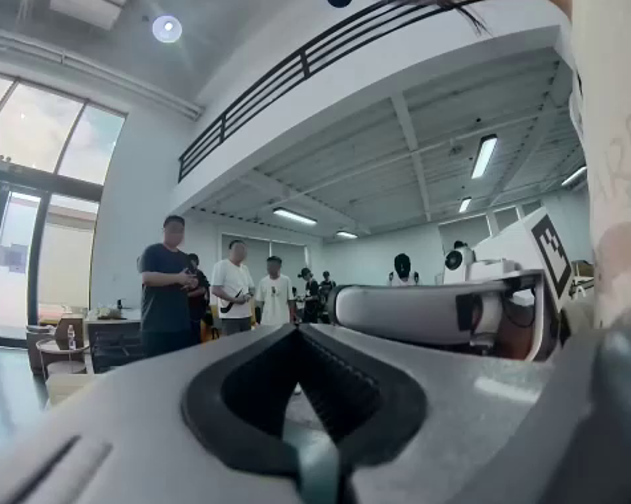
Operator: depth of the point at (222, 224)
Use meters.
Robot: 3.950 meters.
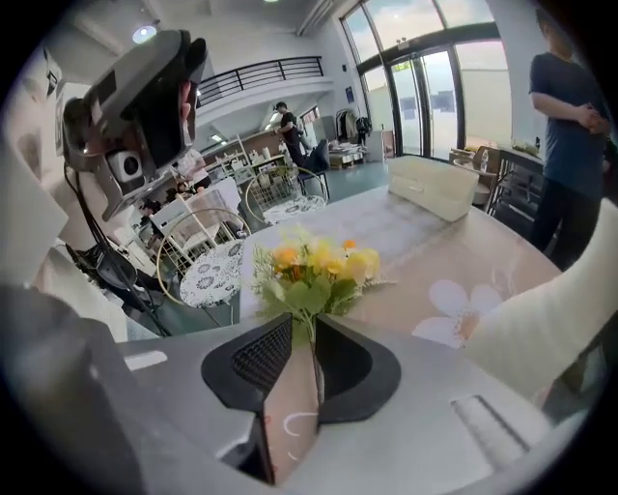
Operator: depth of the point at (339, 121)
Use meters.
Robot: 3.409 meters.
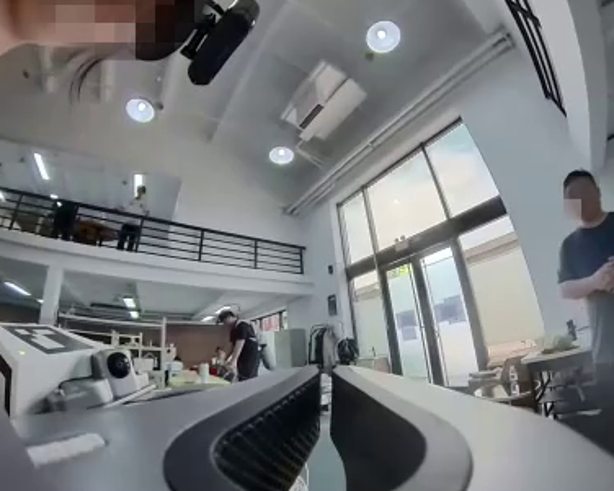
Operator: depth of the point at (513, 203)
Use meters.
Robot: 2.548 meters.
